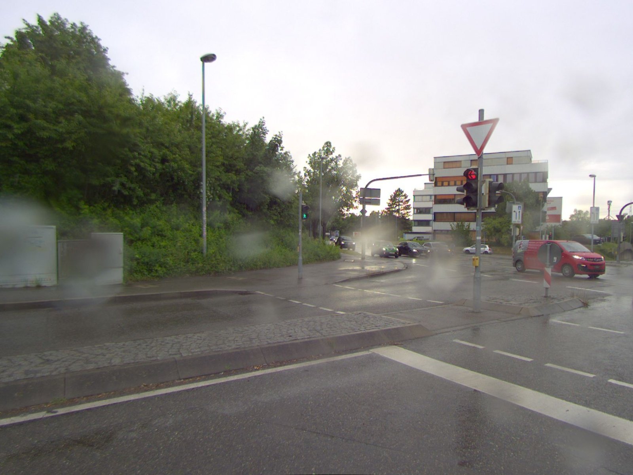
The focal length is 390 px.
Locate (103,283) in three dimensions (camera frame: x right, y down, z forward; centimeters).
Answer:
(-612, 126, 1147)

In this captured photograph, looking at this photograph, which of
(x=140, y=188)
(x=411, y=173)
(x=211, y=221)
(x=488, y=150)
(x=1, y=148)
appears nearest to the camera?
(x=488, y=150)

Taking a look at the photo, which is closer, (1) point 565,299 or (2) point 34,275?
(1) point 565,299

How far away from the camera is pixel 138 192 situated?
1496cm

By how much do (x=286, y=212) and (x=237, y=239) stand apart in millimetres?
14018

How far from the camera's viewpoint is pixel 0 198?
42.1ft

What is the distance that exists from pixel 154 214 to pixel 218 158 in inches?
201

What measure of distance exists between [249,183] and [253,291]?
1281 centimetres

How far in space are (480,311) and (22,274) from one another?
37.3ft

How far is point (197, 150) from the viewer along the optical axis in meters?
19.0

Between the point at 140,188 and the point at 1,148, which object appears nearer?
the point at 1,148

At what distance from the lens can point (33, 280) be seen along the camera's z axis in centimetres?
1055

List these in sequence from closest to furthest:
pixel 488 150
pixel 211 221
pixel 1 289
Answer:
pixel 488 150
pixel 1 289
pixel 211 221

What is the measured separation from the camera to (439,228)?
72.4 meters

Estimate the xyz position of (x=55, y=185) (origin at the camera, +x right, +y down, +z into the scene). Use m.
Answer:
(-9.15, -1.75, 14.09)

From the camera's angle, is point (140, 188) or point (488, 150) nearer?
point (488, 150)

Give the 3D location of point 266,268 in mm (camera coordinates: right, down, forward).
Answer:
(-2133, 1311, 17003)

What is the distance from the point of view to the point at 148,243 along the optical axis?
1430 centimetres

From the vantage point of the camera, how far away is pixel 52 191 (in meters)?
14.0

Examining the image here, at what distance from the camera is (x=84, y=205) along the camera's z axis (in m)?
13.6

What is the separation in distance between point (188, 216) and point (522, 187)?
5483 cm

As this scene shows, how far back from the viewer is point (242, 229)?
19.8 metres

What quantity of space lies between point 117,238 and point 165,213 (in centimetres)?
563
